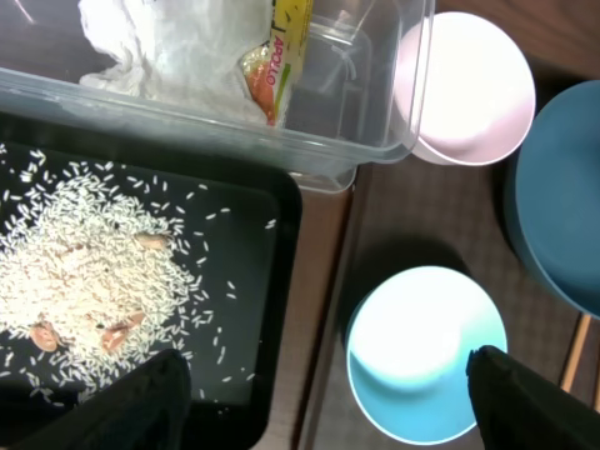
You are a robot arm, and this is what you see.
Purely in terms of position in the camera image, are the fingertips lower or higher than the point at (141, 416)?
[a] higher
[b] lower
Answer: [a] higher
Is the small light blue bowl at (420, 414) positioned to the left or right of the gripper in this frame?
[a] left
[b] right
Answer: [b] right
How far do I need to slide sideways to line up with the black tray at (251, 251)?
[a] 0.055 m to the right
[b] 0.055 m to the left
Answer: [b] 0.055 m to the left
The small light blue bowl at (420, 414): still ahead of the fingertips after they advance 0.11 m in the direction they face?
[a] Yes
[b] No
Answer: [a] Yes
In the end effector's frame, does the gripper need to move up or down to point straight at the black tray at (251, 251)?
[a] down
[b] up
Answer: [a] down
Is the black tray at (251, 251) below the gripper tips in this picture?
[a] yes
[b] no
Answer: [b] no
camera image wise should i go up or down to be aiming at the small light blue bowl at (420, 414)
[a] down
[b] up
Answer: [a] down
